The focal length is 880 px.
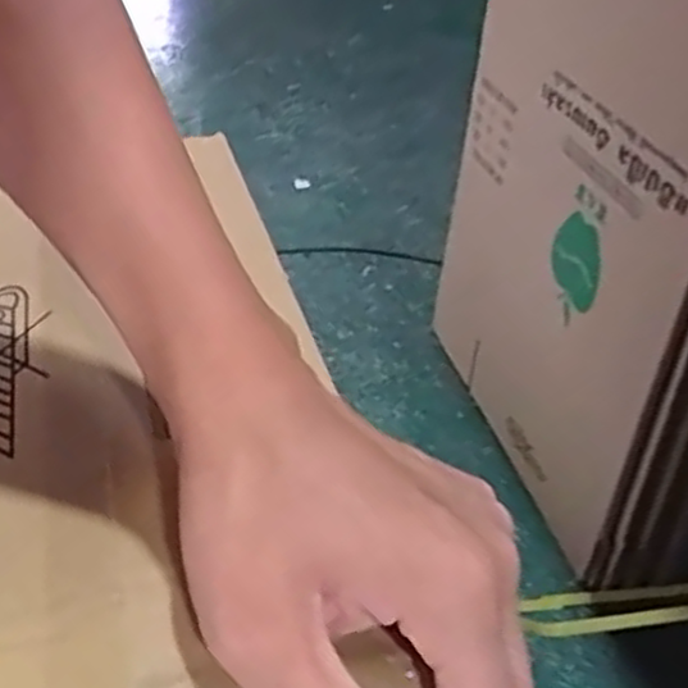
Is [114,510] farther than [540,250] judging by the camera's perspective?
No

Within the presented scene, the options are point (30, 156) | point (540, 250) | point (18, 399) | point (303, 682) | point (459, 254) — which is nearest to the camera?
point (303, 682)

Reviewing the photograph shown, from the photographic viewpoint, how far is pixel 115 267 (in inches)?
10.31

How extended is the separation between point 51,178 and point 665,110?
729mm

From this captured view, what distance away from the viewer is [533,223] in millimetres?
1158

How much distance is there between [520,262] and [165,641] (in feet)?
3.33

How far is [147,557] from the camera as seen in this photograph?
267 millimetres

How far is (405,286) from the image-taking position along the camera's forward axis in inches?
61.27

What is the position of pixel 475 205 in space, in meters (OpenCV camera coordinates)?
(0.174, -0.190, 1.314)

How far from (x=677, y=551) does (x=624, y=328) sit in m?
0.34

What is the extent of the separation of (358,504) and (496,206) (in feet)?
3.49

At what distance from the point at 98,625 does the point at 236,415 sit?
0.08 metres

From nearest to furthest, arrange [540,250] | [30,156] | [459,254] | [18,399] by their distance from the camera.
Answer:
[30,156], [18,399], [540,250], [459,254]

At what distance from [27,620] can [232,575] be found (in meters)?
0.07

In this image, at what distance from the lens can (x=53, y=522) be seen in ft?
0.92

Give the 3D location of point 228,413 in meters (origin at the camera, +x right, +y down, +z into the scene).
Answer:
(-0.033, 0.020, 0.243)

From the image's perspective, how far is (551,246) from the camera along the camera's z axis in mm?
1105

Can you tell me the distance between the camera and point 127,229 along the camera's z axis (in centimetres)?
25.9

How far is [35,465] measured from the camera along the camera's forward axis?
30.4 cm

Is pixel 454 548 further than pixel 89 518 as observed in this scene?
No

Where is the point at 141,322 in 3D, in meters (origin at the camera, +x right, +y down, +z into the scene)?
(-0.062, -0.006, 0.260)

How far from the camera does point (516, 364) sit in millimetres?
1253

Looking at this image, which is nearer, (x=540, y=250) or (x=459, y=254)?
(x=540, y=250)
